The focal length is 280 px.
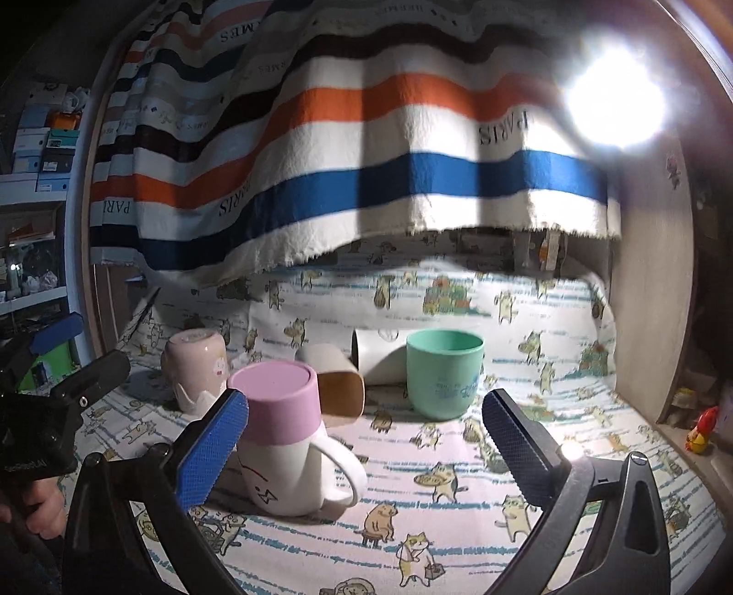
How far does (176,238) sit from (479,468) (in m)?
0.604

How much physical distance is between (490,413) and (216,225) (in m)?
0.513

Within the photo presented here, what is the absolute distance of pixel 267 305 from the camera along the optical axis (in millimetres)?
486

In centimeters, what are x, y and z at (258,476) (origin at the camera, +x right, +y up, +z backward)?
(-7.5, -11.5, -15.8)

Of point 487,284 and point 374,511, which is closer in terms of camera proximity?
point 374,511

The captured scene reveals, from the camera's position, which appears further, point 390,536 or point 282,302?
point 282,302

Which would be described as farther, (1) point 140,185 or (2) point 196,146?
(2) point 196,146

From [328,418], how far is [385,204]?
0.971 ft

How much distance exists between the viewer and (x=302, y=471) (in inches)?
6.43

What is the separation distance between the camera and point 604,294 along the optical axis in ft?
1.140

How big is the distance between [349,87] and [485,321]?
42.7 cm

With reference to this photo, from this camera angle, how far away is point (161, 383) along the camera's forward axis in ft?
1.159

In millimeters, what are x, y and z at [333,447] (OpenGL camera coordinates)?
(-22, -91, -168)

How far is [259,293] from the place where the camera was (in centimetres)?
48.9

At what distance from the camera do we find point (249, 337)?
1.600ft

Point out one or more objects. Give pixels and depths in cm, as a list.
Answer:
- cat-print cloth (458,494): 18.5 cm
- tan cup (336,389): 32.1 cm
- green cup (443,373): 27.5 cm

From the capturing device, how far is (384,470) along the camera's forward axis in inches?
8.74

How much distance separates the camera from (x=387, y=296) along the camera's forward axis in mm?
444
